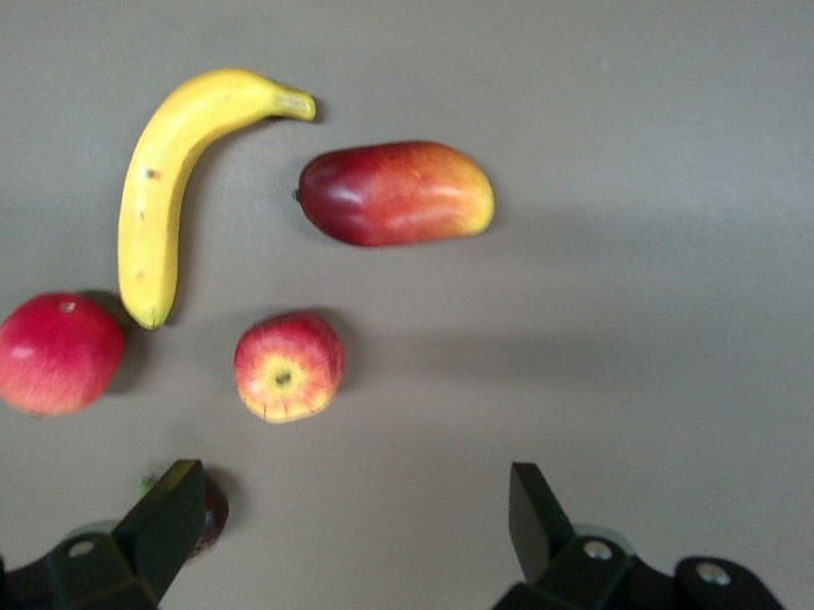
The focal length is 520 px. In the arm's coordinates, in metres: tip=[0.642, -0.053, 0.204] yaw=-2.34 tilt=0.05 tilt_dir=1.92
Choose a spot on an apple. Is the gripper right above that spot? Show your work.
Apple: at (287, 361)
Going straight down, the gripper lands at: (381, 341)
Gap right in the image ≈ -0.055 m
Gap up in the image ≈ 0.001 m
Image right, in the arm's axes = (cos(yaw), sin(yaw)) = (cos(-2.34), sin(-2.34)) = (-0.696, -0.718)
Image up, in the arm's axes = (-sin(yaw), cos(yaw)) = (0.718, -0.696)
Move = gap right * image right + gap up * image up = -0.055 * (-0.696, -0.718) + 0.001 * (0.718, -0.696) = (0.039, 0.039) m
Target = tip + move = (0.642, -0.053) + (0.039, 0.039) = (0.681, -0.014) m
Length of the move = sqrt(0.039^2 + 0.039^2) = 0.055 m
Lined up (within 0.02 m)? 0.055 >= 0.02, so no
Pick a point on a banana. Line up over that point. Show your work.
Banana: at (219, 101)
Going straight down, the gripper lands at: (381, 341)
Gap right in the image ≈ -0.096 m
Gap up in the image ≈ 0.163 m
Image right, in the arm's axes = (cos(yaw), sin(yaw)) = (cos(-2.34), sin(-2.34)) = (-0.696, -0.718)
Image up, in the arm's axes = (-sin(yaw), cos(yaw)) = (0.718, -0.696)
Move = gap right * image right + gap up * image up = -0.096 * (-0.696, -0.718) + 0.163 * (0.718, -0.696) = (0.184, -0.045) m
Target = tip + move = (0.642, -0.053) + (0.184, -0.045) = (0.826, -0.098) m
Length of the move = sqrt(0.184^2 + (-0.045)^2) = 0.189 m
Lined up before the move (within 0.02 m)? 0.189 >= 0.02, so no
